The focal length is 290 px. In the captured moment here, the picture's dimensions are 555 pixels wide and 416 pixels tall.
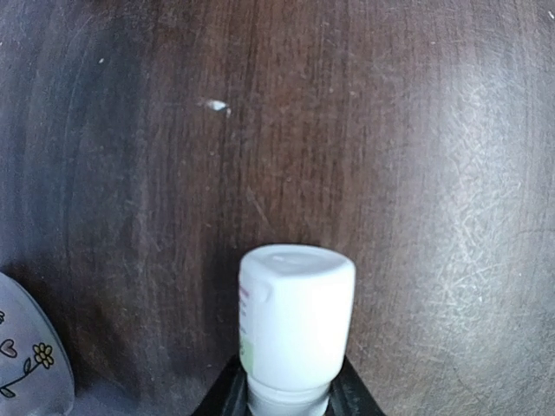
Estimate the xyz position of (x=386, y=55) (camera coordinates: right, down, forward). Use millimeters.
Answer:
(32, -52, 81)

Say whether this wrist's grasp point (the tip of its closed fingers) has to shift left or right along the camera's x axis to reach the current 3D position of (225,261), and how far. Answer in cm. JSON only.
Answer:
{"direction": "left", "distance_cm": 2.1}

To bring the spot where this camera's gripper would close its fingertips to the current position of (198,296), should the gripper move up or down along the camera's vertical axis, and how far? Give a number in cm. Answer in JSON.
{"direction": "up", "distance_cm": 2.6}

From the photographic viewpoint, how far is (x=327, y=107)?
0.084 meters

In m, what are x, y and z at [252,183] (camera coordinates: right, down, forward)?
(-0.010, -0.010, 0.088)

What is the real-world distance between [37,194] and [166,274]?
70 mm

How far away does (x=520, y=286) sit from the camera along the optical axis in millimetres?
88

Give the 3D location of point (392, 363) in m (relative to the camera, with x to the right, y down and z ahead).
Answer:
(0.039, 0.054, 0.094)

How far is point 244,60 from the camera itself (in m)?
0.083

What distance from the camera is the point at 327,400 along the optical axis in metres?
0.073

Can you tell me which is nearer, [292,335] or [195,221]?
[292,335]

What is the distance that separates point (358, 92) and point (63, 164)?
0.111m

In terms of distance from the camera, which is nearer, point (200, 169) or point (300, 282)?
point (300, 282)

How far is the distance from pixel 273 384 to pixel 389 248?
5.4 centimetres

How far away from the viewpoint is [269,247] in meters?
0.085

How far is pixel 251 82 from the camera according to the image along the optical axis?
3.31 inches

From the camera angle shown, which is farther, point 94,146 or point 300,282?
point 94,146

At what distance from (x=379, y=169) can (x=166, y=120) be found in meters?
0.070

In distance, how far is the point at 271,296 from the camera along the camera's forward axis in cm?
6.8

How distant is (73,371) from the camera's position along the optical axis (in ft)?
0.338

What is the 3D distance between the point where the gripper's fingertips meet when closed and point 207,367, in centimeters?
3.1

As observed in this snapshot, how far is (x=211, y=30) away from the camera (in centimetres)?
8.2

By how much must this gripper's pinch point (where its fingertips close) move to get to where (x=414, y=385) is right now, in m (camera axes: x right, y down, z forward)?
(0.050, 0.014, 0.002)

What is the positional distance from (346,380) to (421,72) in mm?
99
